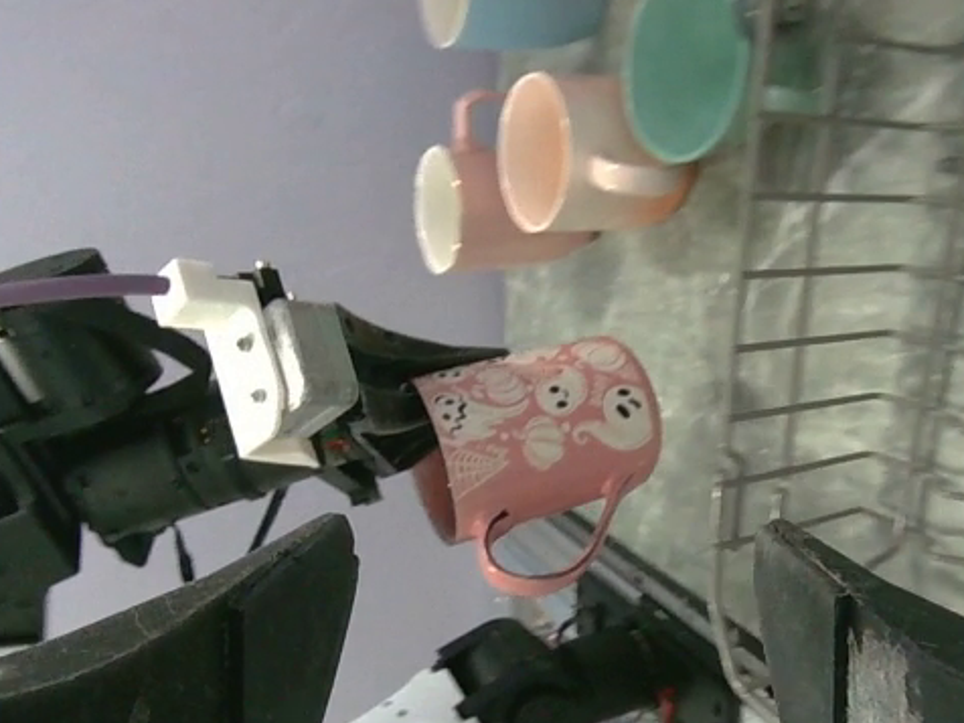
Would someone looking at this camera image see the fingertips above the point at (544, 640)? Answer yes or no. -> Yes.
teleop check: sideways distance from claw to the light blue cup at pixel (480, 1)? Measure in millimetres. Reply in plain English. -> Measured sideways from the fingers, the position of the light blue cup at pixel (480, 1) is 60 mm left.
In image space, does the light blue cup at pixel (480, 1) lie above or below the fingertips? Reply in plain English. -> The light blue cup at pixel (480, 1) appears above the fingertips in the image.
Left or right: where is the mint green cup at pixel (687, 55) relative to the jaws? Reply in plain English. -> The mint green cup at pixel (687, 55) is positioned to the gripper's right.
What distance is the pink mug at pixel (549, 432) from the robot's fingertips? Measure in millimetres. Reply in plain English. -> The distance from the fingertips to the pink mug at pixel (549, 432) is 230 mm.
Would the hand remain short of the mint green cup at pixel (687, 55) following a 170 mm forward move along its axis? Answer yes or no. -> Yes
